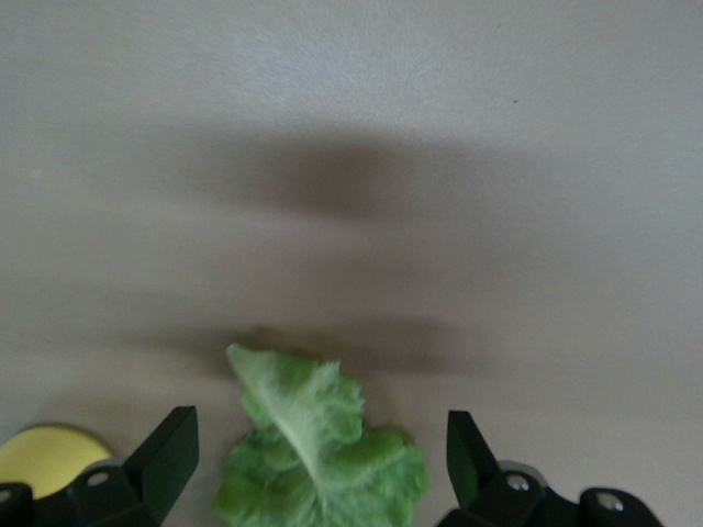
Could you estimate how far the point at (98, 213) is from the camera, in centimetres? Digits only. 19.1
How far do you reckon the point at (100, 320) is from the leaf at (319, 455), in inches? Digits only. 5.0
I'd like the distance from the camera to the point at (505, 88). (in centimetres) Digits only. 17.6
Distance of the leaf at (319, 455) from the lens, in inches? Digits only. 8.3
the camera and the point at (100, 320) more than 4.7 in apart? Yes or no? yes
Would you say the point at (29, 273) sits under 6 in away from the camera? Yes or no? no
